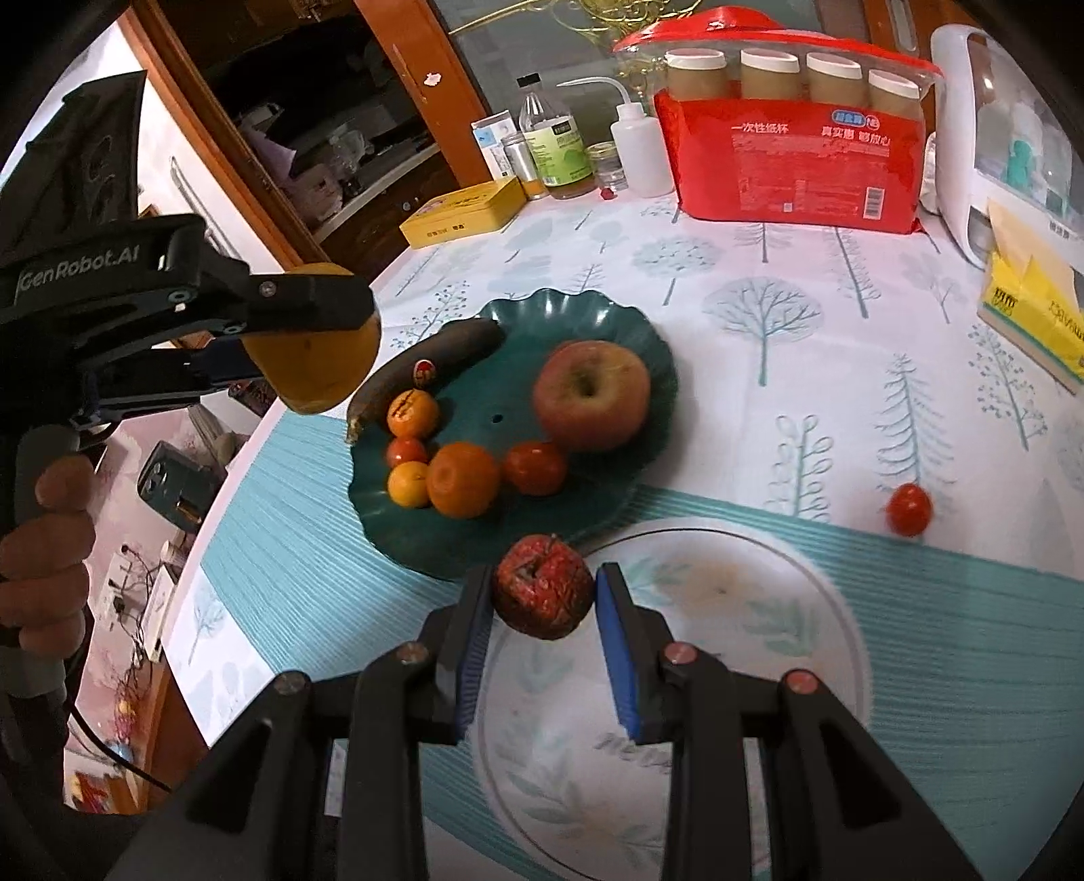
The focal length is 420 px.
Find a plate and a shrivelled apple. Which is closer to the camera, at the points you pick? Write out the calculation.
Plate: at (610, 319), depth ~ 29.0 cm
Shrivelled apple: at (540, 588), depth ~ 10.7 cm
Comparison: 10.7 < 29.0
Closer to the camera: shrivelled apple
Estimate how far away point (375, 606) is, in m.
0.250
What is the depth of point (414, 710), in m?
0.065
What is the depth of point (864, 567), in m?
0.161
